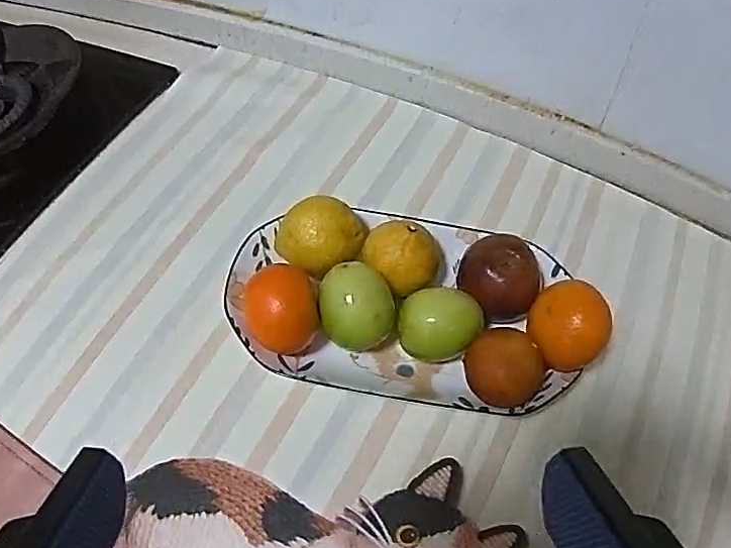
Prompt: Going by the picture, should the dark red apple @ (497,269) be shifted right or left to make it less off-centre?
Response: left

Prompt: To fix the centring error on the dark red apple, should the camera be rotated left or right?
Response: right

